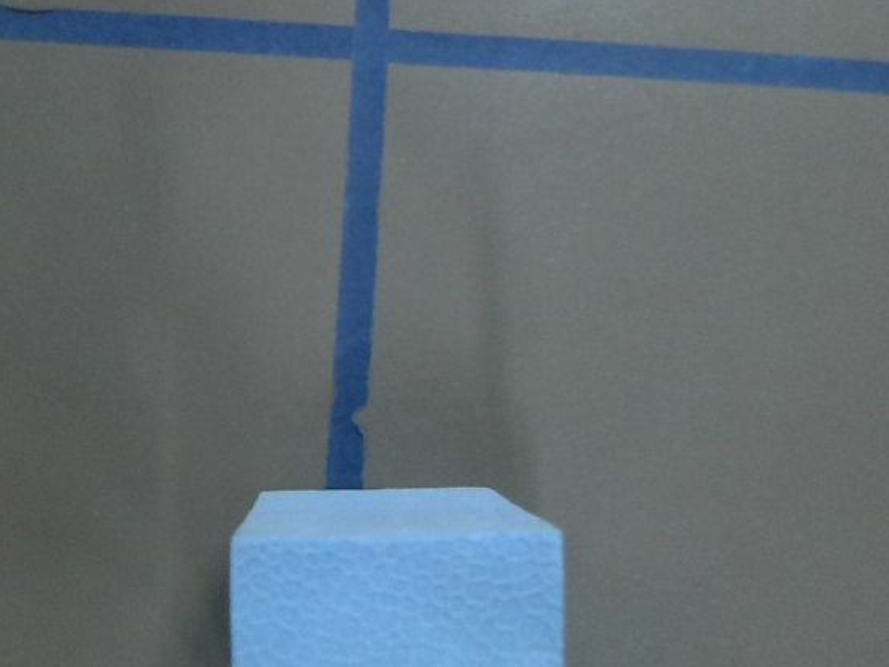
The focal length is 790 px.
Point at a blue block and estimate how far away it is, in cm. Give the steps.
Pixel: (349, 577)
Endpoints: (231, 577), (562, 577)
Apparent span = 562 − 231 = 331 px
Real span ≈ 5.9 cm
Distance = focal length × real span / apparent span = 790 × 5.9 / 331 = 14.1 cm
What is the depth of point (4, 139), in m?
0.212
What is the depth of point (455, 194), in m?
0.219
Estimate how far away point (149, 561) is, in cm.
20.1
